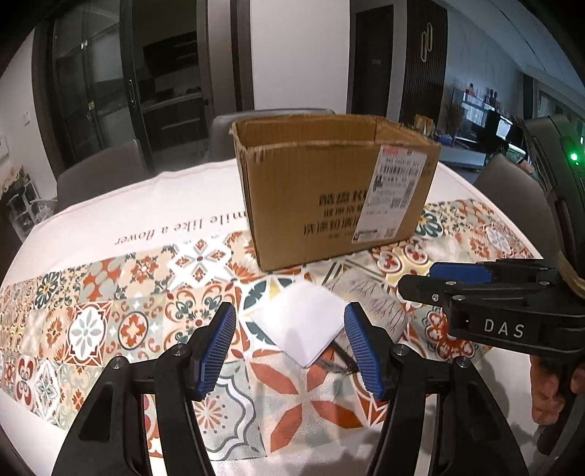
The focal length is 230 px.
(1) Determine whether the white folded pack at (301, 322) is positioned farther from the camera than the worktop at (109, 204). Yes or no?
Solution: No.
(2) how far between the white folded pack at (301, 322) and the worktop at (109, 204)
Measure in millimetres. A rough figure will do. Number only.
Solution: 528
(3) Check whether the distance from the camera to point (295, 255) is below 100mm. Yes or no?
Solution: No.
